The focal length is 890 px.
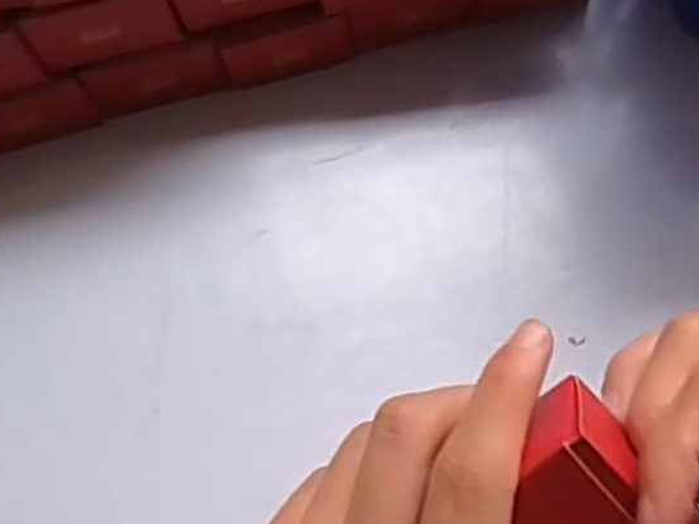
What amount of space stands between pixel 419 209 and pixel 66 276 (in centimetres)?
13.2

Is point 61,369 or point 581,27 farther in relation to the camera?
point 581,27

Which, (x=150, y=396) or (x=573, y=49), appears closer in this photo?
(x=150, y=396)

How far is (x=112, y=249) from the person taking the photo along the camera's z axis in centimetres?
34.0

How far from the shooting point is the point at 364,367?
31.4cm

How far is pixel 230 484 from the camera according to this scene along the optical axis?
302 millimetres

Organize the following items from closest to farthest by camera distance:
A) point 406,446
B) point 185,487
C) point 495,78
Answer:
1. point 406,446
2. point 185,487
3. point 495,78

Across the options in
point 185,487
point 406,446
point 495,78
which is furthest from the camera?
point 495,78

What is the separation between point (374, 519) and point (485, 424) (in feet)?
0.108

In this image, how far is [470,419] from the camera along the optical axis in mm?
200

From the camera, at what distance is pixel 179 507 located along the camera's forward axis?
0.983ft

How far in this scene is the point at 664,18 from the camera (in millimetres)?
359

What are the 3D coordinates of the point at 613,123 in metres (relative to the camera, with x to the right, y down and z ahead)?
(0.103, -0.054, 0.341)

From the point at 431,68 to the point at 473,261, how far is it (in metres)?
0.089

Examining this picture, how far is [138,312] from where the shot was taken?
32.7 centimetres

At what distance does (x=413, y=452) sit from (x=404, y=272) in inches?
4.89

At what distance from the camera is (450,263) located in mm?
323

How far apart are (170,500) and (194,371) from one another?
1.66 inches

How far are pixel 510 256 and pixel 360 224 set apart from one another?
0.057 meters

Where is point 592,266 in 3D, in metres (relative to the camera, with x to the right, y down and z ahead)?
(0.087, 0.002, 0.316)

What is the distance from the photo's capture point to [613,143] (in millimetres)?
337

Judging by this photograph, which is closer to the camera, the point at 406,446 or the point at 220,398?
the point at 406,446

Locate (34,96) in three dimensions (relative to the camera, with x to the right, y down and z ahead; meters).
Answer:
(-0.116, -0.061, 0.334)
